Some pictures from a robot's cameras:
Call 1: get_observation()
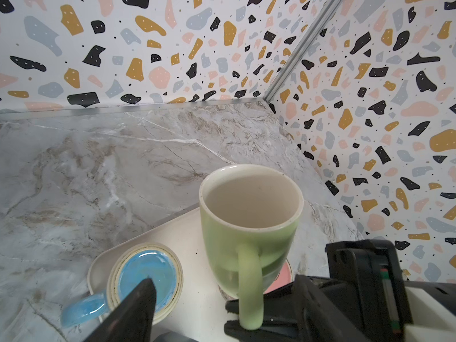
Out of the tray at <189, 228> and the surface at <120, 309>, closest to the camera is the surface at <120, 309>.
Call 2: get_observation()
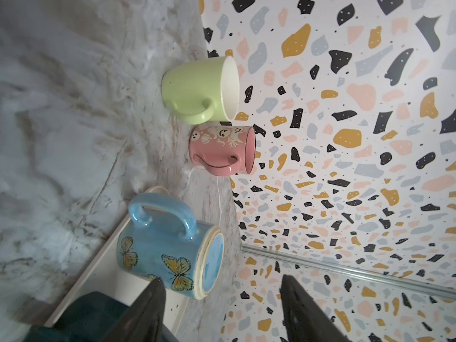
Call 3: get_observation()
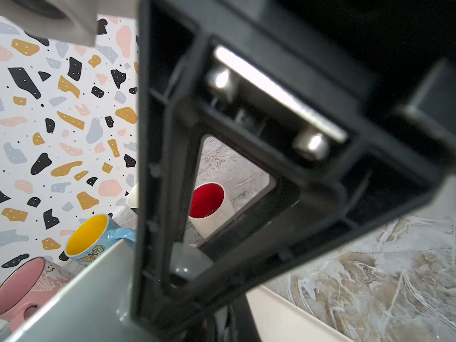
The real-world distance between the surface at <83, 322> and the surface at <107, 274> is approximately 15mm.
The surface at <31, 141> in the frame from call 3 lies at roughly 421mm from the camera.
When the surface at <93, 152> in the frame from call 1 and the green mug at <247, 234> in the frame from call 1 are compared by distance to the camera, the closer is the green mug at <247, 234> in the frame from call 1.
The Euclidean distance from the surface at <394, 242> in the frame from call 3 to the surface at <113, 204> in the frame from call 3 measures 658mm.
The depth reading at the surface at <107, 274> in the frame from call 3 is 72mm.
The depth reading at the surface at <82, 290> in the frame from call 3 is 64mm.
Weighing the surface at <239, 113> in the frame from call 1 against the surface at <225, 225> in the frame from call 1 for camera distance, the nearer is the surface at <225, 225> in the frame from call 1.
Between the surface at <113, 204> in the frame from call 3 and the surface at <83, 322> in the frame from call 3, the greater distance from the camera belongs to the surface at <113, 204> in the frame from call 3.
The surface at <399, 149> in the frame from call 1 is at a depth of 605mm.
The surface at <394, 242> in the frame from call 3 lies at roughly 282mm from the camera.
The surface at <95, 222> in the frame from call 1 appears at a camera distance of 321mm.
